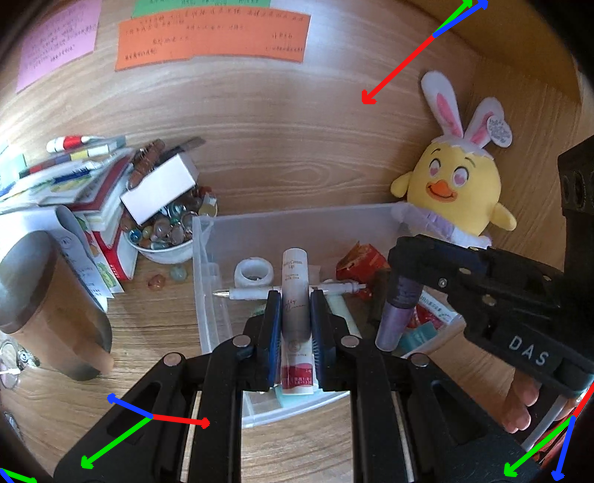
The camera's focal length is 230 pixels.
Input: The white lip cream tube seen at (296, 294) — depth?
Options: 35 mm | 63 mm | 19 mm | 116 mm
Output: 116 mm
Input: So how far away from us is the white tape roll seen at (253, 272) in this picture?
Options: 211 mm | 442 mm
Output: 211 mm
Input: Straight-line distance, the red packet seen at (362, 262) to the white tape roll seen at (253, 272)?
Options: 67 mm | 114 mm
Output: 114 mm
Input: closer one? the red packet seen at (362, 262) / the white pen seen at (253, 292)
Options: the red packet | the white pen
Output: the white pen
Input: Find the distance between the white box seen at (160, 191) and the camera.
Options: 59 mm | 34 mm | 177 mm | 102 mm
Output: 177 mm
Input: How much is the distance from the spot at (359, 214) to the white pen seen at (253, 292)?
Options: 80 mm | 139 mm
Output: 139 mm
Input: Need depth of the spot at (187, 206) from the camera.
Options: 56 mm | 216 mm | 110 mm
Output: 216 mm
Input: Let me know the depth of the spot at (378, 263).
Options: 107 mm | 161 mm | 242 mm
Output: 242 mm
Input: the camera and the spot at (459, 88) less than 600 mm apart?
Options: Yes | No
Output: Yes
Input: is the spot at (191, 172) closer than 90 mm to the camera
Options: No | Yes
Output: No
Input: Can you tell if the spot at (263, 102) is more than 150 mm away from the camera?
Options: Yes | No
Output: Yes
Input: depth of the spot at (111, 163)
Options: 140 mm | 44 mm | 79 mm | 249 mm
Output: 140 mm
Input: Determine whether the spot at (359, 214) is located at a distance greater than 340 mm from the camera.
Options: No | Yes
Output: No
